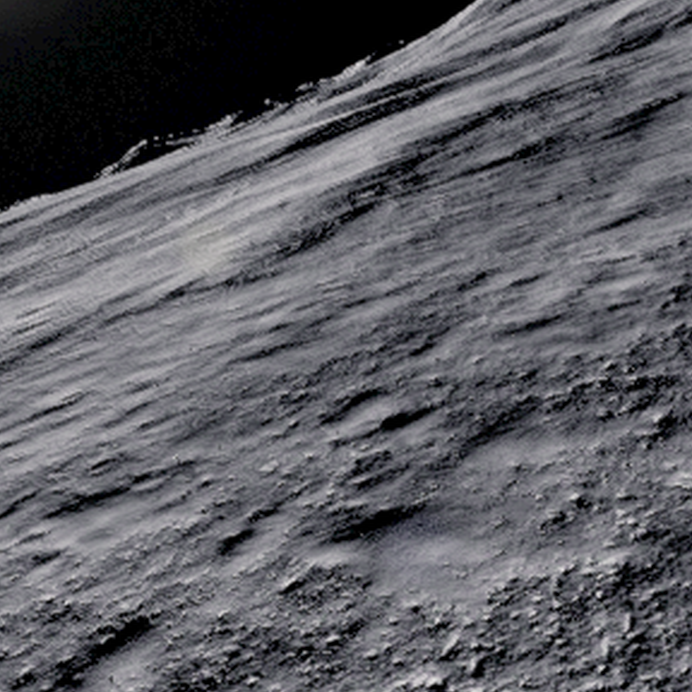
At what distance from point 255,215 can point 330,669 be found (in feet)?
72.6

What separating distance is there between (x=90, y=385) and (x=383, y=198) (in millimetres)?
10265

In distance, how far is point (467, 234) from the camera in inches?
596

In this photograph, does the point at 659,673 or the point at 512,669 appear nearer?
the point at 659,673

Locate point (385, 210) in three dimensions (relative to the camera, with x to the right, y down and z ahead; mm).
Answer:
(941, -3377, 19541)

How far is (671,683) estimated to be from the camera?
14.1 ft

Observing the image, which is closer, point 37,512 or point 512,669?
point 512,669

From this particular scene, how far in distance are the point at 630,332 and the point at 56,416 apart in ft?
29.8

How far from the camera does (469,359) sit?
9.37 meters

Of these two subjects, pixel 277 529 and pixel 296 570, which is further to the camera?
pixel 277 529

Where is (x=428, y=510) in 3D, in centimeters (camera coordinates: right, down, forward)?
(69, 141, 658)

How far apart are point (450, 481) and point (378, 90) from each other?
3083 inches

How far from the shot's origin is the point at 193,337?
14.6 meters

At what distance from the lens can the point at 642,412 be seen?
7.10 m

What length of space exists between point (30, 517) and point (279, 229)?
14.0m

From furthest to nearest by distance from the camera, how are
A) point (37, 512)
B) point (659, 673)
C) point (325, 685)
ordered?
point (37, 512)
point (325, 685)
point (659, 673)

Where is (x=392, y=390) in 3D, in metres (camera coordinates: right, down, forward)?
(0.54, 0.54, 9.22)

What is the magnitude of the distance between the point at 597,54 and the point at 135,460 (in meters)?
33.7

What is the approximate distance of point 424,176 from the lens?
71.5ft

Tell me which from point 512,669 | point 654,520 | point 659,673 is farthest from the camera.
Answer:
point 654,520

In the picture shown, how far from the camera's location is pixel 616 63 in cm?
3043

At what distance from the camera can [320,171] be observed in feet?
98.2

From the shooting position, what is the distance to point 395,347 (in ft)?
34.7
